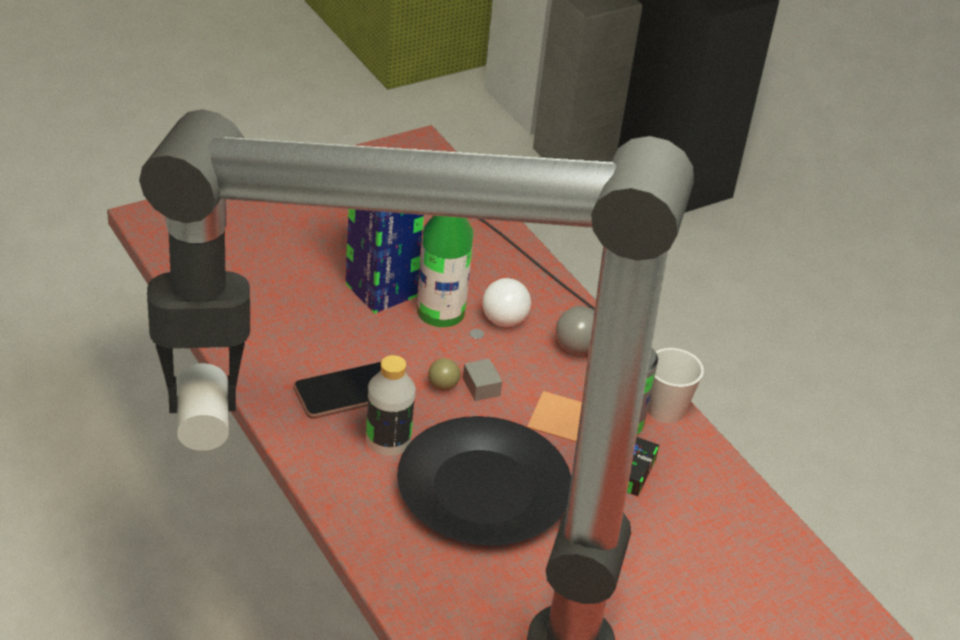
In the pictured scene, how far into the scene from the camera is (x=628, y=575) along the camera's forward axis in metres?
1.908

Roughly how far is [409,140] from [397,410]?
27.44 inches

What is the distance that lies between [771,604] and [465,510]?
15.01 inches

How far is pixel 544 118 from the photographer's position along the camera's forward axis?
3809 mm

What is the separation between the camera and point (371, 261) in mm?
2176

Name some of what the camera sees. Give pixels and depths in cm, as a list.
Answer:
- plate [484,480]: 199.9 cm
- phone [336,390]: 209.1 cm

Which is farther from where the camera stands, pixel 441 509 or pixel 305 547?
pixel 305 547

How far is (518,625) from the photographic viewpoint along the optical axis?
183.8 centimetres

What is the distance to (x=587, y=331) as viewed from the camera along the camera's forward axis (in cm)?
215.2

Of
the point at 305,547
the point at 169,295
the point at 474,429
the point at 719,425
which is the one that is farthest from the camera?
the point at 719,425

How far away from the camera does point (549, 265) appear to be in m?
2.338

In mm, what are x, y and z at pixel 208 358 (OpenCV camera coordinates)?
(-360, 51, 2128)

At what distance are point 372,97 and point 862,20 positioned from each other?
1.464 meters

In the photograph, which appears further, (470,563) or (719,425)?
(719,425)

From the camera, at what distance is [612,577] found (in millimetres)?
1651

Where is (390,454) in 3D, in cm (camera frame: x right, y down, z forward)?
(-11.3, 16.9, 202.1)

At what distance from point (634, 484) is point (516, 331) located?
0.327 m

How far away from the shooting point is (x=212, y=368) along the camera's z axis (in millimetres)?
1732
